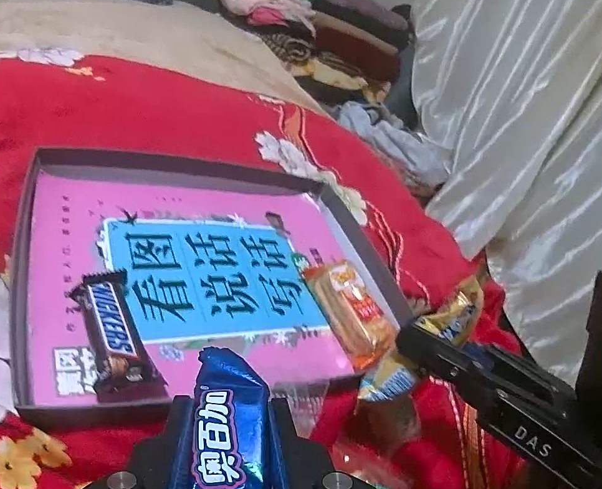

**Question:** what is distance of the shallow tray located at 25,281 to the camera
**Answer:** 0.188 m

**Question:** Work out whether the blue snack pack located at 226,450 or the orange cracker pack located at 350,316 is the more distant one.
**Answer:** the orange cracker pack

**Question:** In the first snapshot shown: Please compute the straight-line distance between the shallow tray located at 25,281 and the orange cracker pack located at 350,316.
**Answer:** 0.234 m

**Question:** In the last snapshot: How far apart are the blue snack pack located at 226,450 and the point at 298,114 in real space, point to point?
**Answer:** 0.669 m

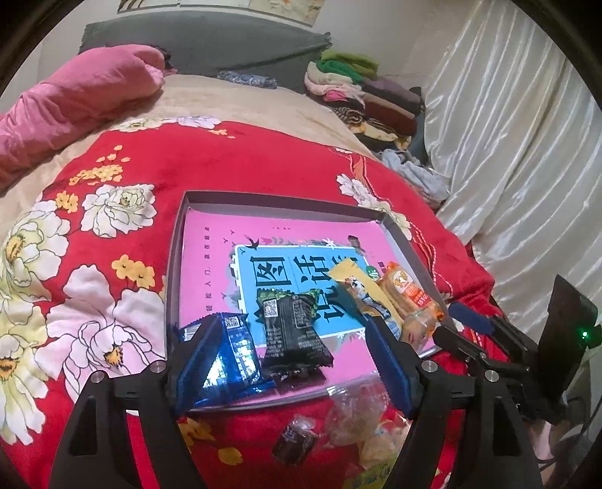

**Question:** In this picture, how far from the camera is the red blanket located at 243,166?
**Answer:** 0.370 m

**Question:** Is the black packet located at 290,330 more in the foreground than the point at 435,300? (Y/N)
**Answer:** Y

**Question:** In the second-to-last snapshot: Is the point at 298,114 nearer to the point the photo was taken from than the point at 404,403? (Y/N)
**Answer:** N

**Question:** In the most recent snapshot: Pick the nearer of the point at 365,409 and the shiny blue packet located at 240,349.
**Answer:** the point at 365,409

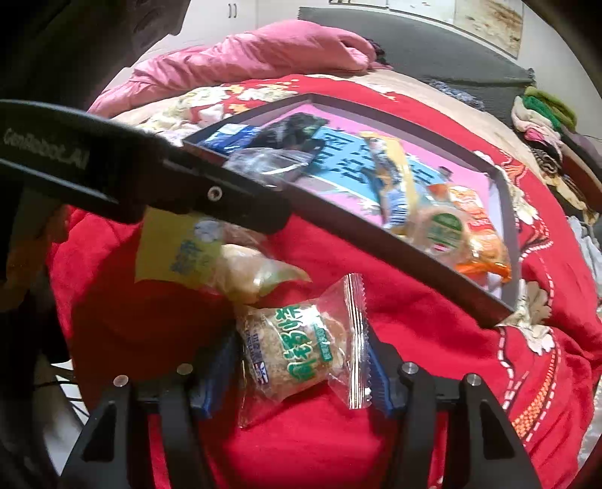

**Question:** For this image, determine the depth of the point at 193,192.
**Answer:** 0.060 m

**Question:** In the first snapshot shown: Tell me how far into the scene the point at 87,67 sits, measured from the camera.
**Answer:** 0.484 m

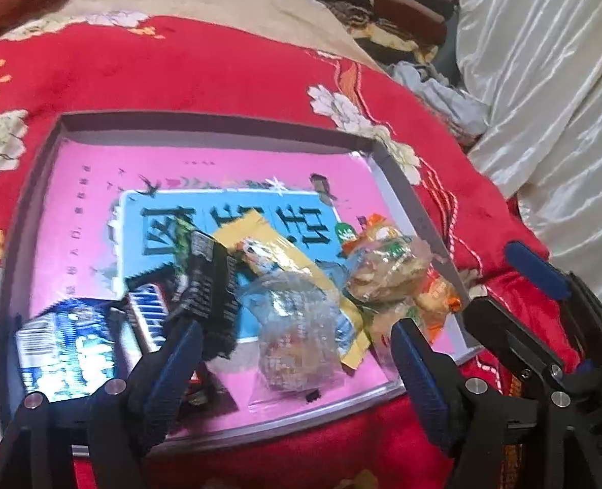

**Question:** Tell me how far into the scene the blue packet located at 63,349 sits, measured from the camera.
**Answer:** 0.107 m

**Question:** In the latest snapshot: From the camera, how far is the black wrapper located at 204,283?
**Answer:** 0.145 m

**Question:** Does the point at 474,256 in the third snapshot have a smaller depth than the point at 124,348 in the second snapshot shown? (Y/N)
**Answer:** Y

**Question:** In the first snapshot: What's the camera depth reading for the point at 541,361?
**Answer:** 1.329 m

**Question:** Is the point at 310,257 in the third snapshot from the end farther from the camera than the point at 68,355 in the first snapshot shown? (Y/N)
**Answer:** Y

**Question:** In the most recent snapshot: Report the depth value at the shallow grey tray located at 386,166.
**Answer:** 0.298 m

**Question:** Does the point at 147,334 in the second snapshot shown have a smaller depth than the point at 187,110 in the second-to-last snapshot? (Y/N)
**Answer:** Y

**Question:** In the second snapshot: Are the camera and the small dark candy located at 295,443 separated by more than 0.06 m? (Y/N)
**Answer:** Y

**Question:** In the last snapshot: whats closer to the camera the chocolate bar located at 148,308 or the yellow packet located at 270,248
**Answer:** the chocolate bar

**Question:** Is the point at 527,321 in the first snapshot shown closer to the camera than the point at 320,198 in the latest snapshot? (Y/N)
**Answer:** N

